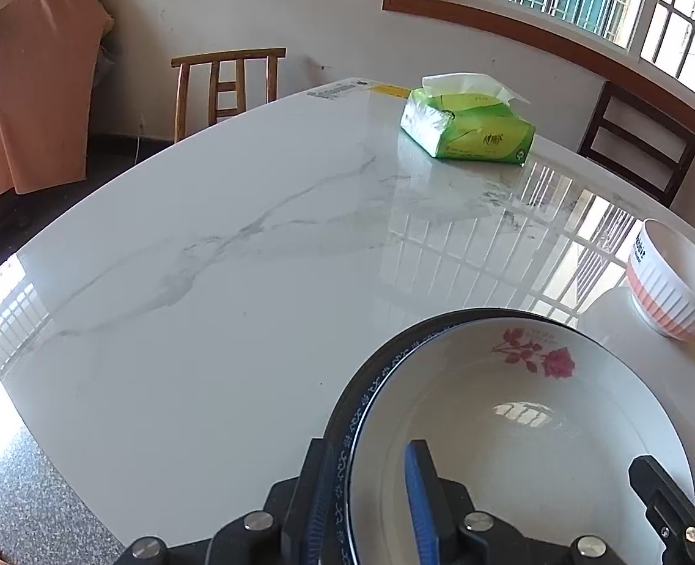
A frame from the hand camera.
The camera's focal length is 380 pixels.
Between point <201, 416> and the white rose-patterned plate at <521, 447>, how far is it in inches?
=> 6.1 in
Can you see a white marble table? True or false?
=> true
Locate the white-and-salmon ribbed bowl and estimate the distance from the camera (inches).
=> <680, 288>, 7.5 in
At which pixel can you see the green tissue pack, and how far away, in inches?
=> <466, 129>, 14.2 in
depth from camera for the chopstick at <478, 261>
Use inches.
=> There isn't a chopstick in this view.
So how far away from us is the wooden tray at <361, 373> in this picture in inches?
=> The camera can't see the wooden tray from here.
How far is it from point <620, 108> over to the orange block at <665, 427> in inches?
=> I can't answer that: there isn't an orange block in the photo.
